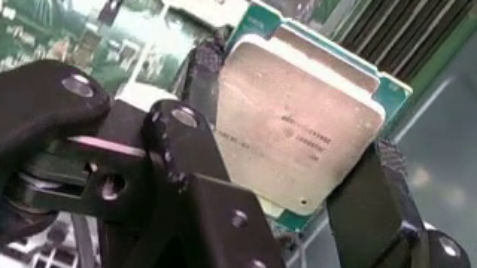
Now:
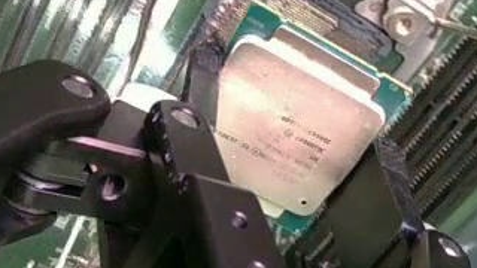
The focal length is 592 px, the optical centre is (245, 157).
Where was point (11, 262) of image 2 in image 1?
hidden
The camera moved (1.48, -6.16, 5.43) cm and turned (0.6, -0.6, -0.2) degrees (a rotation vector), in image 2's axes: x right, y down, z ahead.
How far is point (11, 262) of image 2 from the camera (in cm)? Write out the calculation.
Match in image 1: hidden, so can't triangulate
Estimated depth ≈ 21.8 cm
